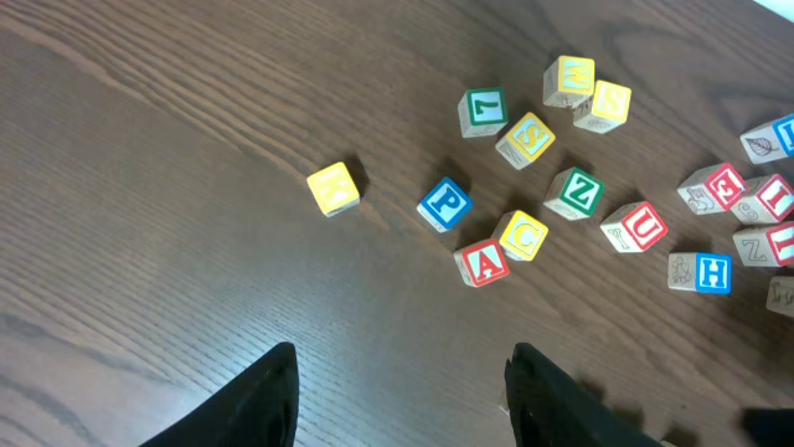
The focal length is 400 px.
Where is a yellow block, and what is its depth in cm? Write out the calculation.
Location: (331, 185)
Edge pixels: (323, 169), (343, 207)
Span in the image = √((343 - 323)² + (207 - 169)²) = 43 px
True span ≈ 3.3 cm
Depth = focal length × true span / span in the image = 400 × 3.3 / 43 = 30.7 cm
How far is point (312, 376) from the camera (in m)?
0.318
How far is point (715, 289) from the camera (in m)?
0.315
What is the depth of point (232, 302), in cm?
31.9
